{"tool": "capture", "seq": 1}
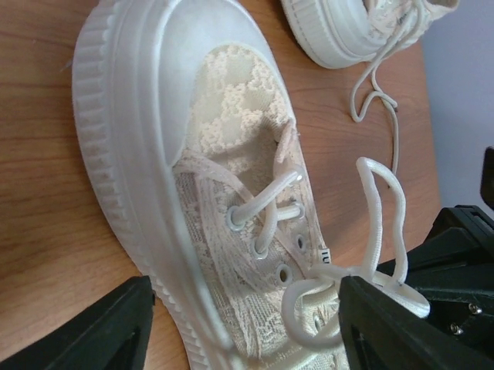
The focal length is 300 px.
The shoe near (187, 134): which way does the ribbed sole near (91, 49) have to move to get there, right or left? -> Right.
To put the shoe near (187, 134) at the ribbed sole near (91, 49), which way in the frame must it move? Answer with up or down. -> Up.
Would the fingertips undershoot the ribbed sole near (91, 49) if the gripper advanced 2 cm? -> Yep.
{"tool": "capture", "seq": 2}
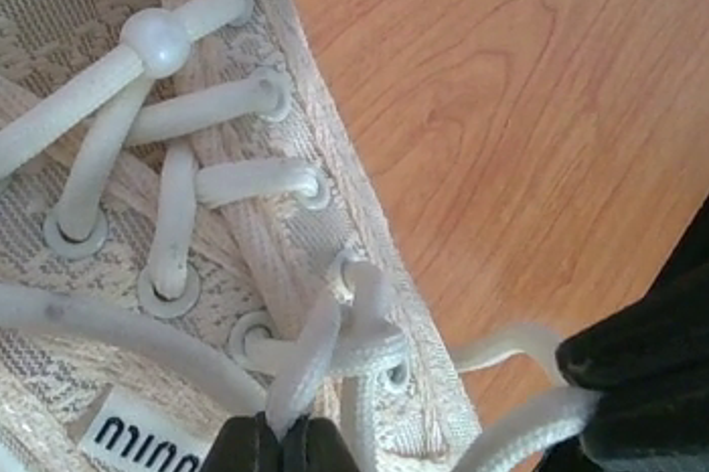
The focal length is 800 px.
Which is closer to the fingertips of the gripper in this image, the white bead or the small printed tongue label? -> The small printed tongue label.
